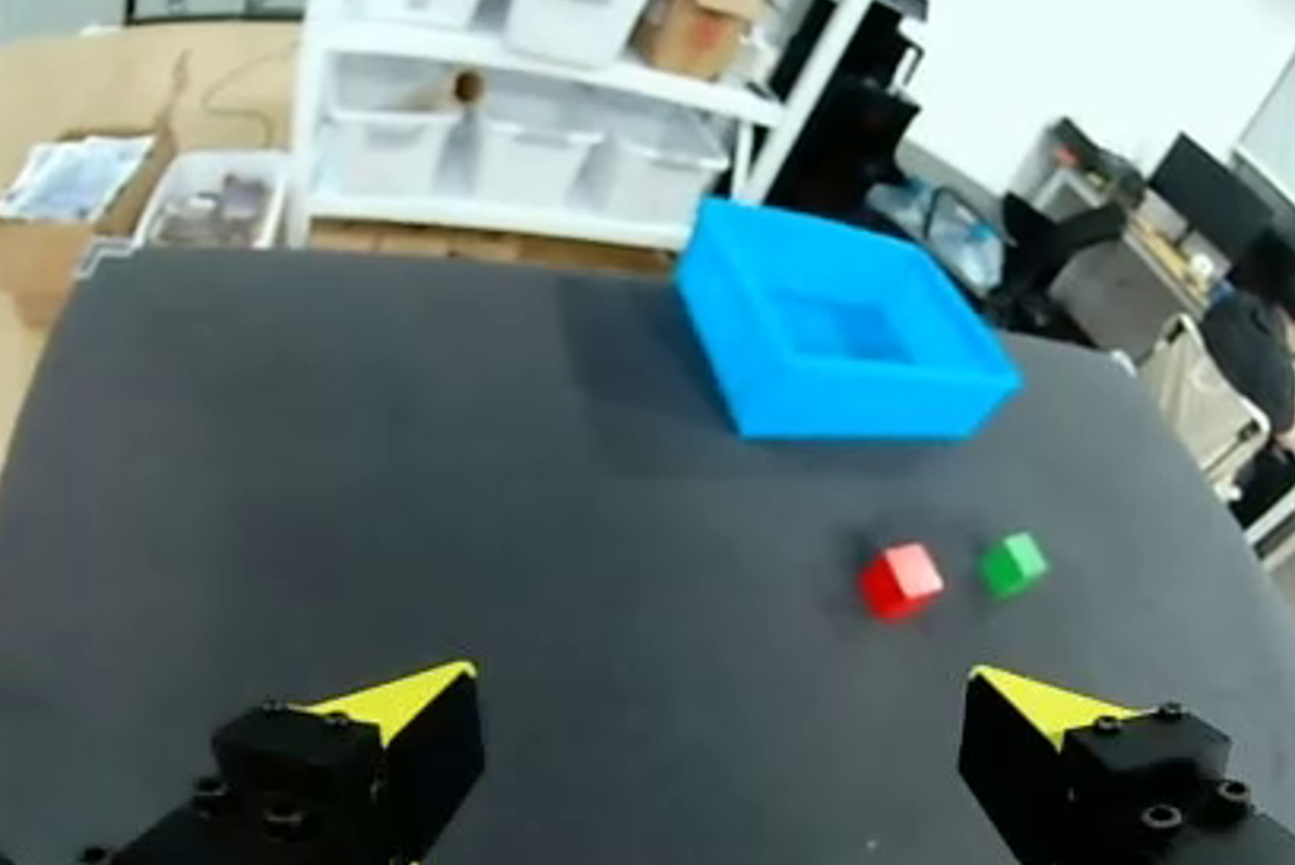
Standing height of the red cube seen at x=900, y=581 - 2.7 centimetres.
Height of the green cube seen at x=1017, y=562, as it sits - 2.8 centimetres.
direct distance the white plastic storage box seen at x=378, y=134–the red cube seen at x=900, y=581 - 136.5 centimetres.
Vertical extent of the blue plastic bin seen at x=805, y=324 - 6.8 centimetres.
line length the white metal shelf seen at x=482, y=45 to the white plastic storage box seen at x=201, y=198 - 72.8 centimetres.
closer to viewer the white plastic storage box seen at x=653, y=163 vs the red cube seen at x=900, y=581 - The red cube.
